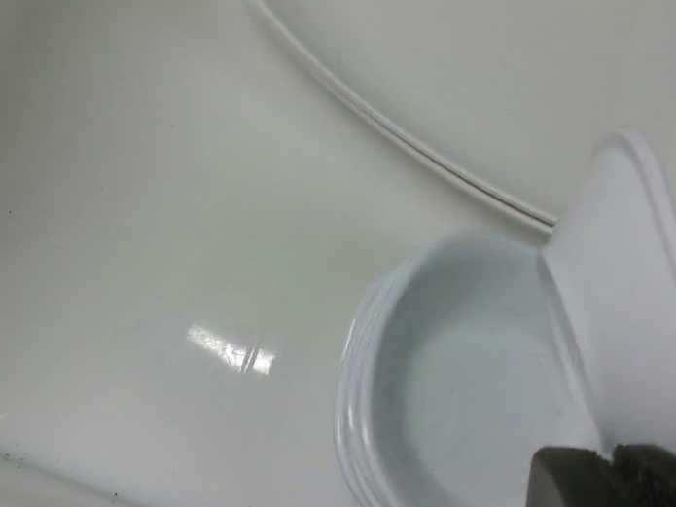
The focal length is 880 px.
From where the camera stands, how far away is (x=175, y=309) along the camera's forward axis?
359 mm

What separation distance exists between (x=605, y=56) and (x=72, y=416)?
0.300 m

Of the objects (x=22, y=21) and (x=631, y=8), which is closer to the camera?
(x=22, y=21)

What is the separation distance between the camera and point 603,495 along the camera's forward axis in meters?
0.103

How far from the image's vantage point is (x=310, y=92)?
0.404 meters

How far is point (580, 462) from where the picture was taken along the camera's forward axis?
111 millimetres

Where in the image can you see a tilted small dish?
[636, 300]

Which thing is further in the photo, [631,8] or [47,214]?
[631,8]

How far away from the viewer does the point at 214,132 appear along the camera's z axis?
1.263 ft

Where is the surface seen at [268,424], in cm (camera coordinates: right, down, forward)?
(-2.9, 7.1, 36.2)

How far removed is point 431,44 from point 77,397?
225 millimetres

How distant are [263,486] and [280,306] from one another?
0.076 meters

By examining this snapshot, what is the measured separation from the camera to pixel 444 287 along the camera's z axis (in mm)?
355

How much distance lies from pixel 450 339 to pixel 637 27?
7.55 inches

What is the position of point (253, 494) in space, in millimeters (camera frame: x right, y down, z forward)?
(-34, 98, 353)

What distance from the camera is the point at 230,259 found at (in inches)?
14.70

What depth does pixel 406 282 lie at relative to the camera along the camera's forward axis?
342mm
